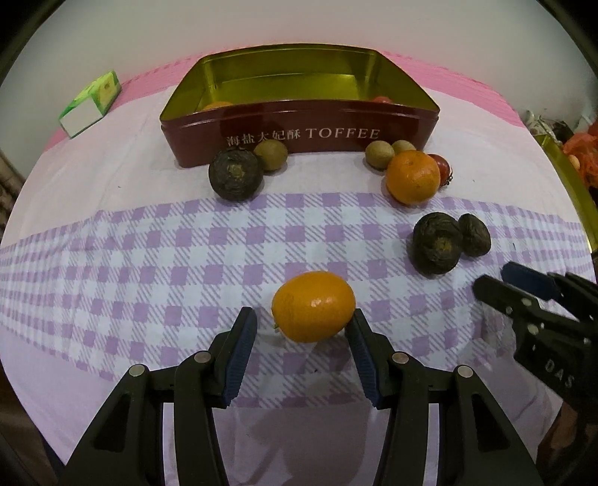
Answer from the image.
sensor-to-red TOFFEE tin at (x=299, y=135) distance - 161 mm
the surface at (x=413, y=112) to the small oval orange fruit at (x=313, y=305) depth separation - 44 mm
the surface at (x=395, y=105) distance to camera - 137 mm
